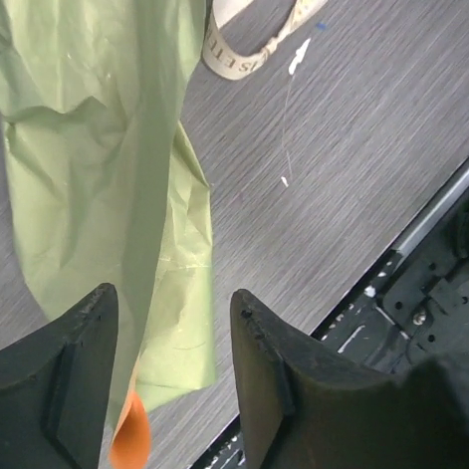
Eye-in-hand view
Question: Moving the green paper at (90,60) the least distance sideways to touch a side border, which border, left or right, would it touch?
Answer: Left

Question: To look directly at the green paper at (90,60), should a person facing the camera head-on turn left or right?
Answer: Right

